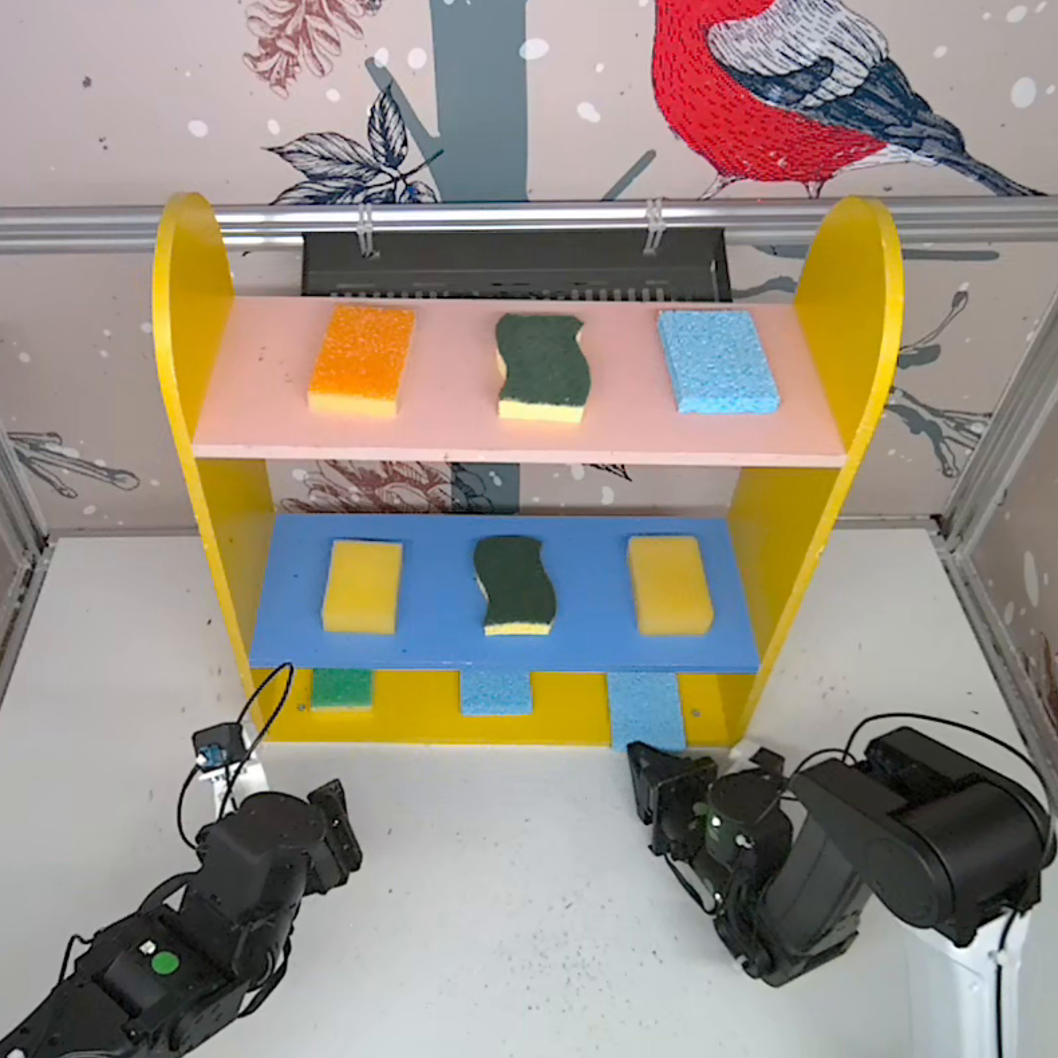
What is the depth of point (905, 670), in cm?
109.5
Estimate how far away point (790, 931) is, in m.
0.739
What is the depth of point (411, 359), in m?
0.785
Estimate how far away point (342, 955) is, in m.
0.888
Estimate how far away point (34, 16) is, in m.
0.829
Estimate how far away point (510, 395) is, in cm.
73.7
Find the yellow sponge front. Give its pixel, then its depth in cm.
(674, 597), 95.0 cm
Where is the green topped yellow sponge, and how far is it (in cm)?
(335, 689), 104.0 cm
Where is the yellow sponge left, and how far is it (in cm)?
(360, 592), 95.3 cm
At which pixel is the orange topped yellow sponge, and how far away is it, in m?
(363, 351), 0.768 m
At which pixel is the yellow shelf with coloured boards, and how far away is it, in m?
(553, 529), 1.012 m
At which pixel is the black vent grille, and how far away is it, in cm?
(513, 267), 93.8 cm
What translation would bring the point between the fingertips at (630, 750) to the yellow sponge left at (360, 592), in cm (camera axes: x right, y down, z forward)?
-27.3, -16.2, -5.0
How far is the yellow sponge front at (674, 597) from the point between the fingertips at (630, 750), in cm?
16.9
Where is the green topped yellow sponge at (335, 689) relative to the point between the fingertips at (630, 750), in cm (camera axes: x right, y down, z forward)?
-30.8, -6.1, 3.7
